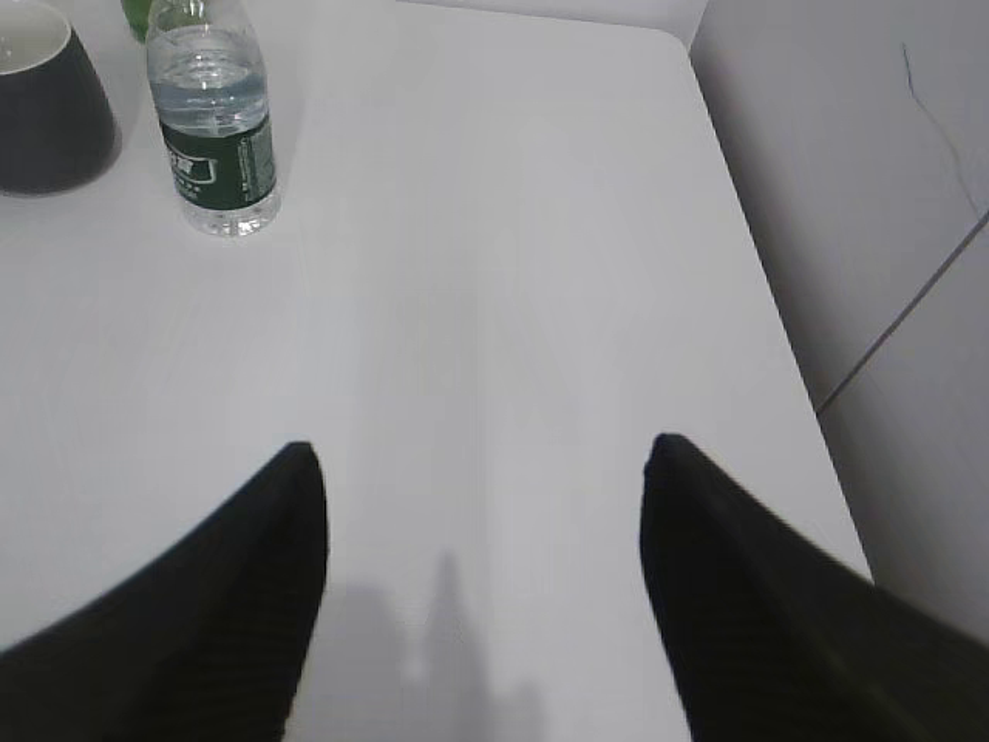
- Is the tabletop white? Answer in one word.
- Yes
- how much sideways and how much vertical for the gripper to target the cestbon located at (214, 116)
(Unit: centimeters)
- left: 13.0 cm, up: 1.9 cm
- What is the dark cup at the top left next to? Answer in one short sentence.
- The dark cup is next to a clear bottle with a green label.
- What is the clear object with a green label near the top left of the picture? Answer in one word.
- Bottle
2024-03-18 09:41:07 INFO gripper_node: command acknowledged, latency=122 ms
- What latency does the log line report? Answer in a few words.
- 122 ms
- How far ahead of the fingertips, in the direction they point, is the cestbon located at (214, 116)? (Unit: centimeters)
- 29.0 cm
